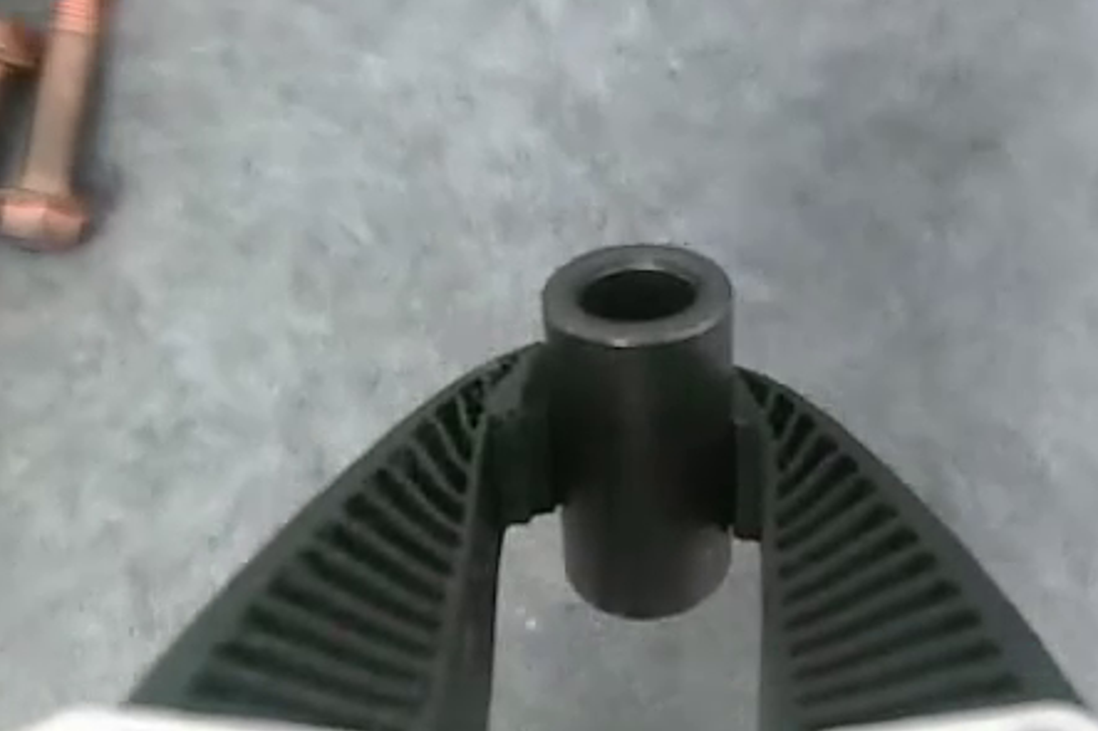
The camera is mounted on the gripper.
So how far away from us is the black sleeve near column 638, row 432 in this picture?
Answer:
The camera is 12 centimetres from the black sleeve near column 638, row 432.
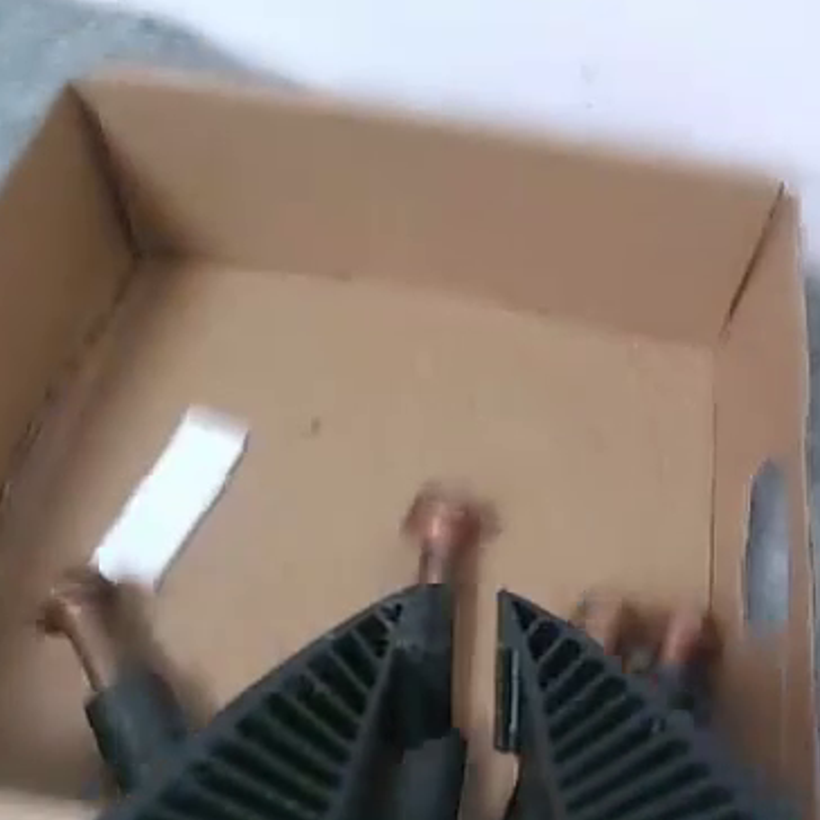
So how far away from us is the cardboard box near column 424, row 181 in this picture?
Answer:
The camera is 28 centimetres from the cardboard box near column 424, row 181.
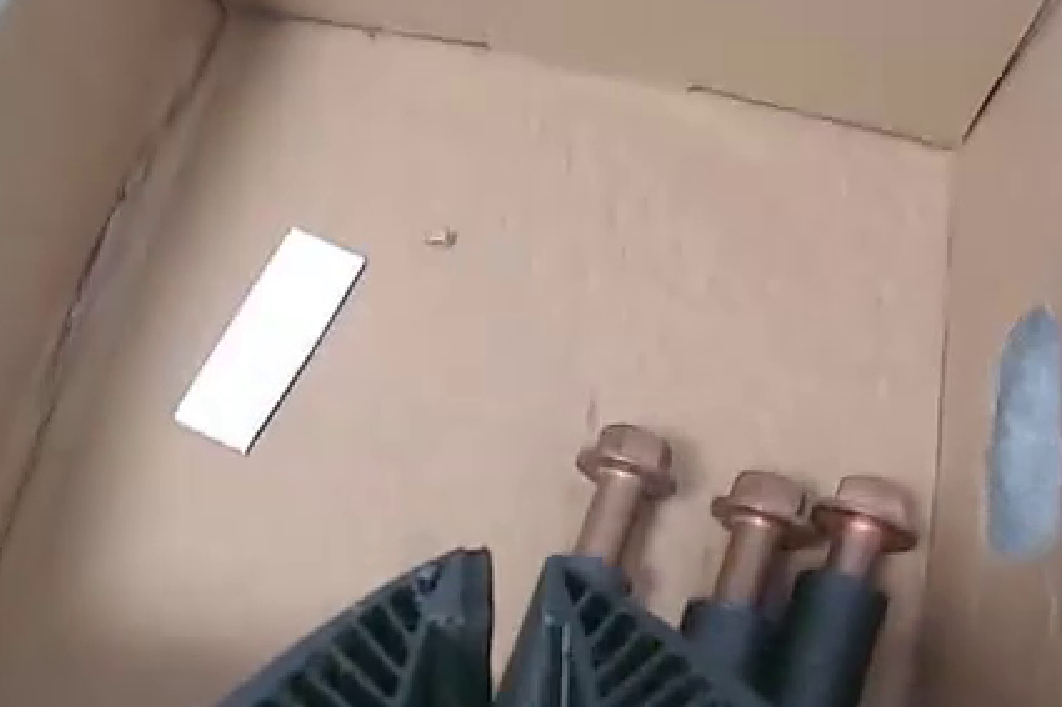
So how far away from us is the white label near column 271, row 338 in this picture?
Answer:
The camera is 24 centimetres from the white label near column 271, row 338.
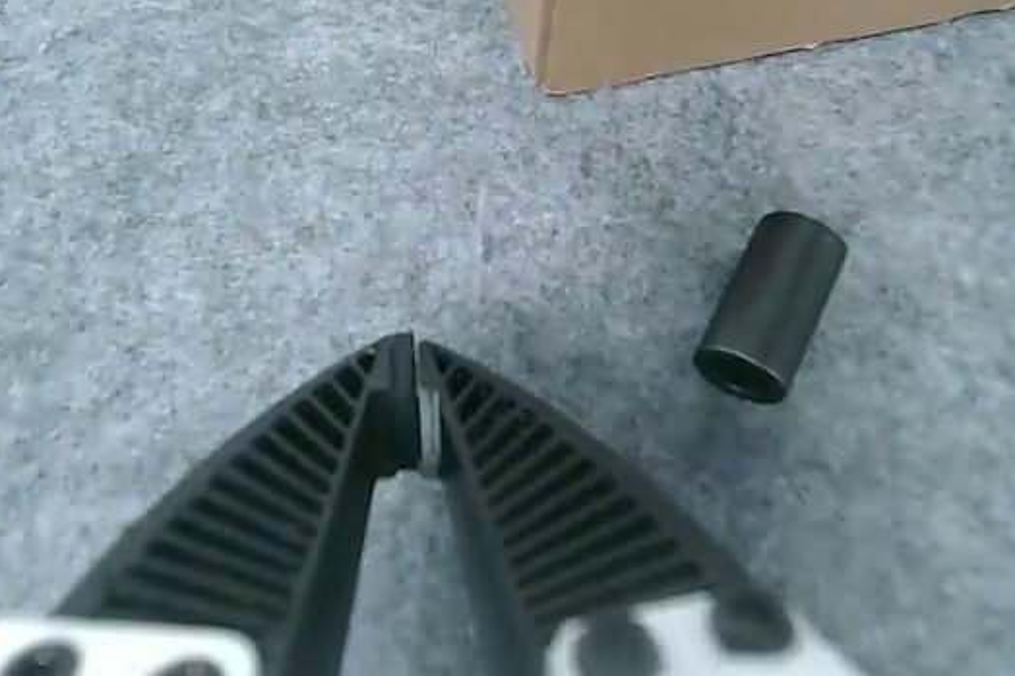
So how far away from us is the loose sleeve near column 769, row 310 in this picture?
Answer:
The camera is 16 centimetres from the loose sleeve near column 769, row 310.
